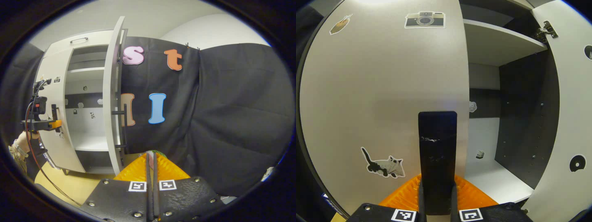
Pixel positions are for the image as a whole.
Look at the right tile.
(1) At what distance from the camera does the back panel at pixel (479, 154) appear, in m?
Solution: Approximately 0.464 metres.
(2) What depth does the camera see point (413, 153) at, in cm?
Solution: Approximately 13.4 centimetres.
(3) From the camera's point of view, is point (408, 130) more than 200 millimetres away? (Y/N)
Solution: N.
